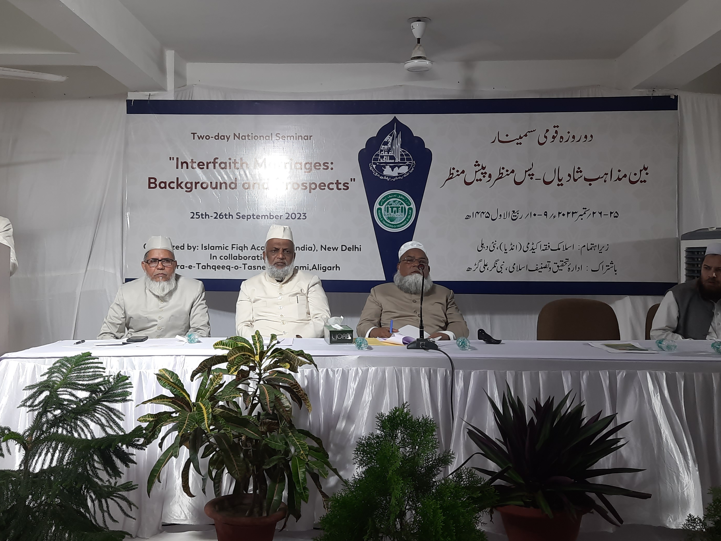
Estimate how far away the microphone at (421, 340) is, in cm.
355.8
